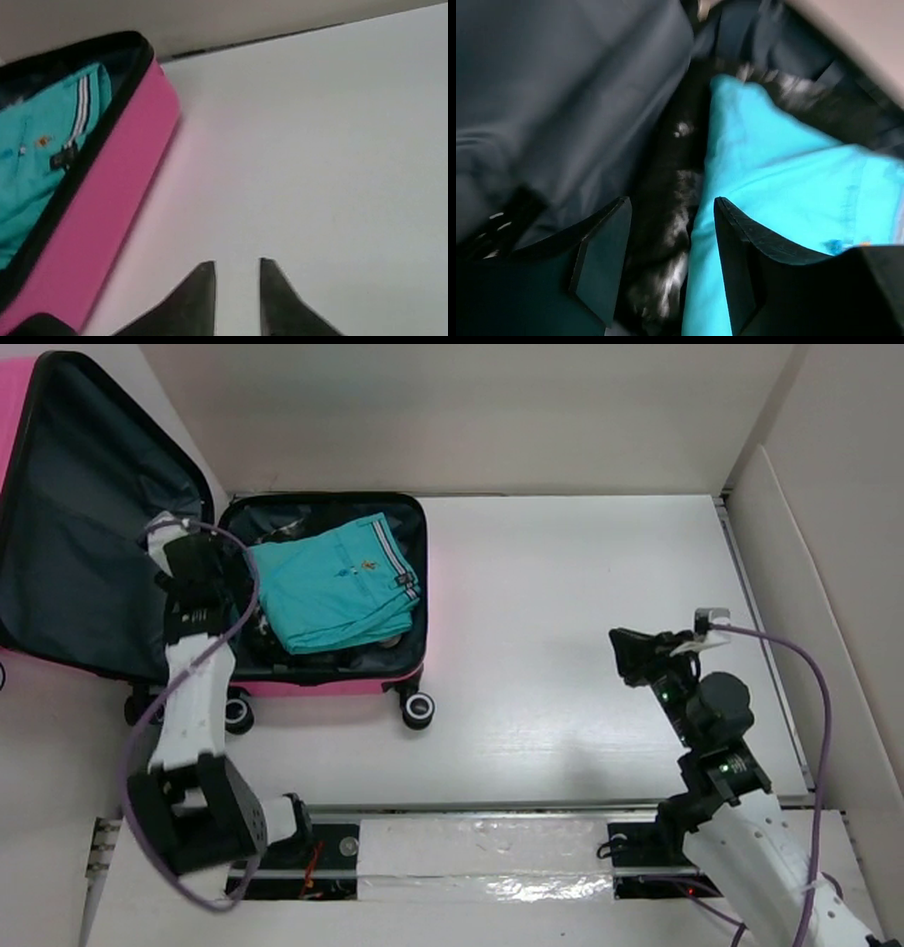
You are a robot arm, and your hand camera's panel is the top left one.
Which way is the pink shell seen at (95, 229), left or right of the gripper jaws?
left
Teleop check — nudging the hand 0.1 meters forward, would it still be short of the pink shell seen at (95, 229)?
Yes
